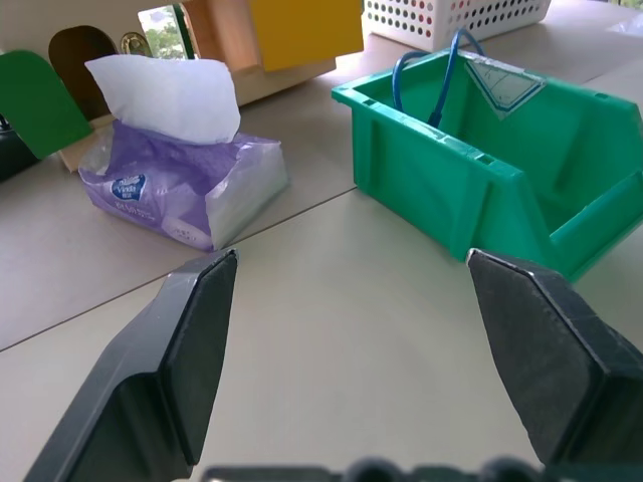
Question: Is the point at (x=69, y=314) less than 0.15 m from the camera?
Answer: no

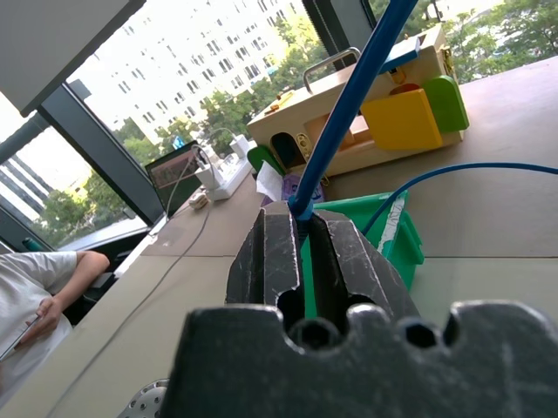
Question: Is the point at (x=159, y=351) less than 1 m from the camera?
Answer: yes

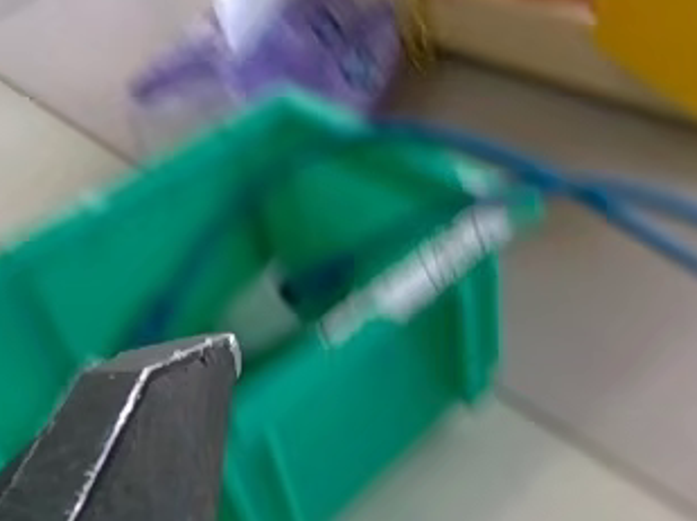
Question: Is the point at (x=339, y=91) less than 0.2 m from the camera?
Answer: no

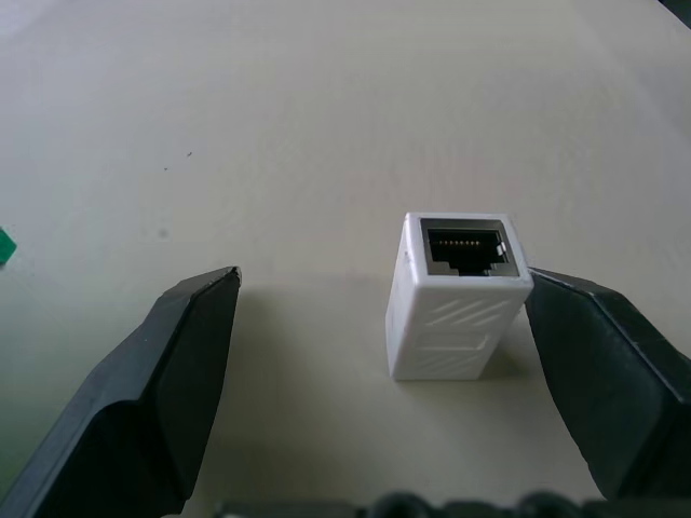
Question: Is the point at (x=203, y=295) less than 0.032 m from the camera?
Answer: no

